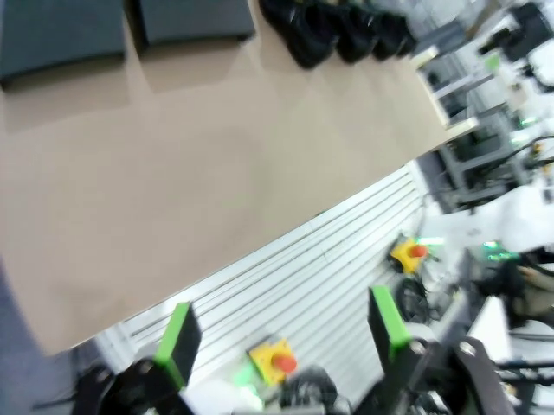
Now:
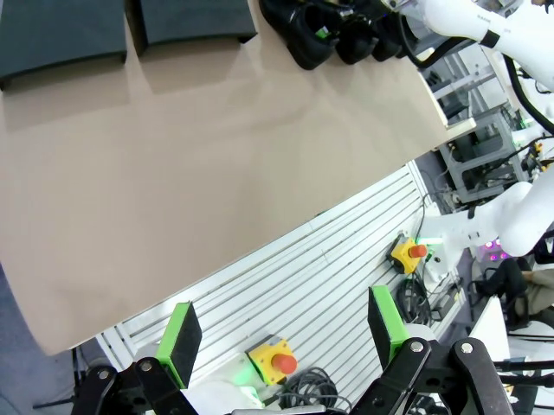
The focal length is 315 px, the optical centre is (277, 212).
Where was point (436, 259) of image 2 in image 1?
[435, 259]
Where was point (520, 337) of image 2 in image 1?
[518, 336]
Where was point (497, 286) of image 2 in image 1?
[497, 286]
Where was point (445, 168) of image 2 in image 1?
[444, 168]
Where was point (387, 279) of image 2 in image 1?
[386, 279]
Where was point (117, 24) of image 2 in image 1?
[117, 24]
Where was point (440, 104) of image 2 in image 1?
[439, 104]
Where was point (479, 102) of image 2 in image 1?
[477, 103]
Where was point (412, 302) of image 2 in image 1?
[411, 301]
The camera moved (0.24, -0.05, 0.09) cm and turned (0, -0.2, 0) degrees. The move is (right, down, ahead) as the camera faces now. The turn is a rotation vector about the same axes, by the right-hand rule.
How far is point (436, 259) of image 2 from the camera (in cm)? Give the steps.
In image 1: (435, 259)
Lens distortion: too large to triangulate
Depth ≈ 91.1 cm
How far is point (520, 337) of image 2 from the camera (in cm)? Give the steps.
In image 1: (518, 336)
Lens distortion: too large to triangulate
Depth ≈ 227.5 cm
